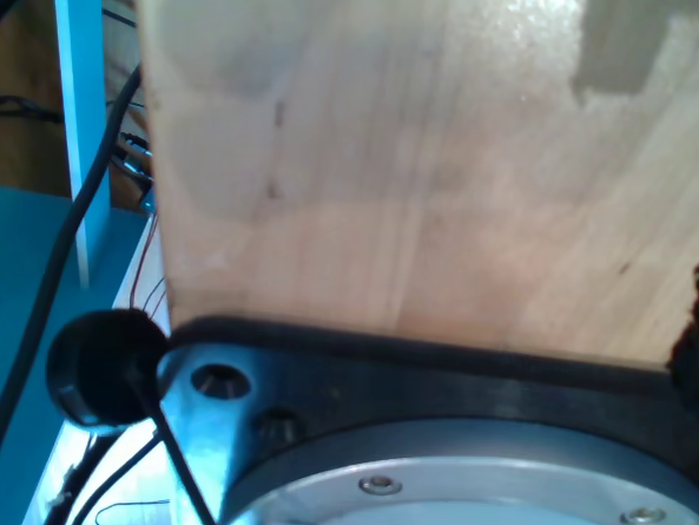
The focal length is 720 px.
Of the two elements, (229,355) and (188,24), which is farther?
(229,355)

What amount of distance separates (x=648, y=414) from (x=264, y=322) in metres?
0.076

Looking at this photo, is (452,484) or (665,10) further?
(452,484)

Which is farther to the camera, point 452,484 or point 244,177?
point 452,484

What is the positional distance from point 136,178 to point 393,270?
970 millimetres

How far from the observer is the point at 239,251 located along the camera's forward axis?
0.123m

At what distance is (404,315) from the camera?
13.2 cm

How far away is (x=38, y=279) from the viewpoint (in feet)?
3.390

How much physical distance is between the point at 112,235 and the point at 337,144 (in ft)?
3.417

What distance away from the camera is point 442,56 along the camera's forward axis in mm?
96

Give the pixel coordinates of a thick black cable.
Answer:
[54, 269]

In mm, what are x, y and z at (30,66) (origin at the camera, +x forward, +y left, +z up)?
(904, 401, 245)

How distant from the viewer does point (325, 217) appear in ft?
0.383

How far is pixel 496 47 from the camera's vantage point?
3.73 inches

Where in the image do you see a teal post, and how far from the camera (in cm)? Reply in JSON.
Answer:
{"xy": [81, 115], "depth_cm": 89.5}

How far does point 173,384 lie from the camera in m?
0.142

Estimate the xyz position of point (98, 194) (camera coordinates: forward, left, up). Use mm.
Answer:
(1055, 368, 100)

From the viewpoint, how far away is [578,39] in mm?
93
